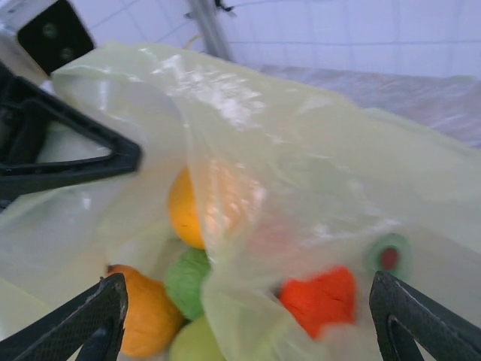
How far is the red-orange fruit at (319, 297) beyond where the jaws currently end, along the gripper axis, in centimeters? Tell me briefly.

Something like 8 cm.

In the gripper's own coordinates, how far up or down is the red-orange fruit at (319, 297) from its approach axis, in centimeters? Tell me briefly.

Moving 9 cm down aligns it.

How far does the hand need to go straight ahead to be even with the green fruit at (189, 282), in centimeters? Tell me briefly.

About 11 cm along the axis.

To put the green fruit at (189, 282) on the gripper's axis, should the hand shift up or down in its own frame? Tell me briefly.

It's down in the gripper's frame.

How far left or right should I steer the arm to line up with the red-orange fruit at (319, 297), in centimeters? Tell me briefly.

From here, 5 cm right.

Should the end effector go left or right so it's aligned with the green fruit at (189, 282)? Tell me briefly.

Left, I think.

